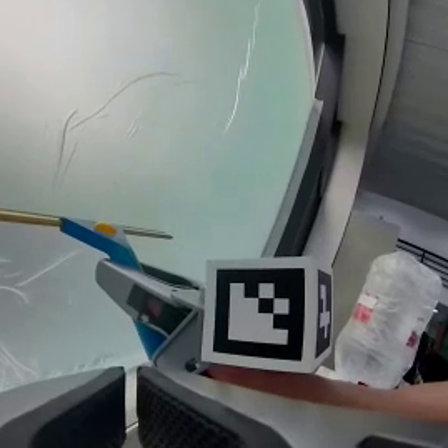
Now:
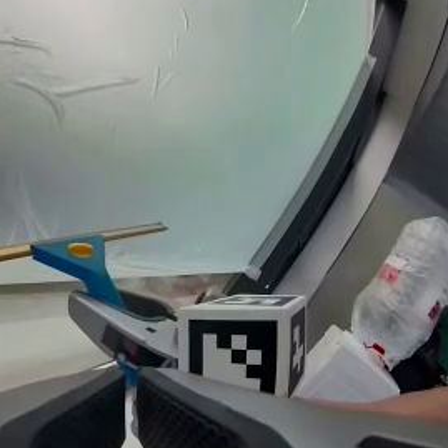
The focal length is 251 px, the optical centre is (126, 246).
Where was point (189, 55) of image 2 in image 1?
[124, 209]
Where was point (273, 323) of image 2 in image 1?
moved
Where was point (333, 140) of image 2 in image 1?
[293, 190]
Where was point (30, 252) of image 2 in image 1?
moved
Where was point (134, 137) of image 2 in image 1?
[87, 285]
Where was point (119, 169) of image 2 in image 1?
[79, 310]
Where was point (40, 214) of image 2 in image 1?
[22, 359]
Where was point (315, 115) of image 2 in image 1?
[268, 181]
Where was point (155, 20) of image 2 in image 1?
[87, 198]
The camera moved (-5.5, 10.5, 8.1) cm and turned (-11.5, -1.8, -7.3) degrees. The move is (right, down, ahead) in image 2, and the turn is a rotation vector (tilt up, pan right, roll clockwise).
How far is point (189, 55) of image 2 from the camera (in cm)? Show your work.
In image 1: (124, 209)
Lens distortion: too large to triangulate
Estimated depth ~ 25.2 cm
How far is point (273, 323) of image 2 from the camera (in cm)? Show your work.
In image 1: it moved, so can't triangulate
Estimated depth ~ 12.4 cm
